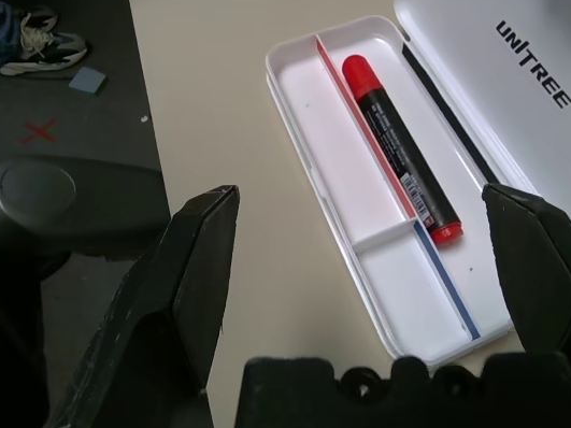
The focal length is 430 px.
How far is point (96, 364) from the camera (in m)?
0.066
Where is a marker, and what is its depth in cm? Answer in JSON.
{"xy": [434, 209], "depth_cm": 20.2}
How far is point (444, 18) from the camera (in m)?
0.233
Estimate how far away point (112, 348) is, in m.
0.068
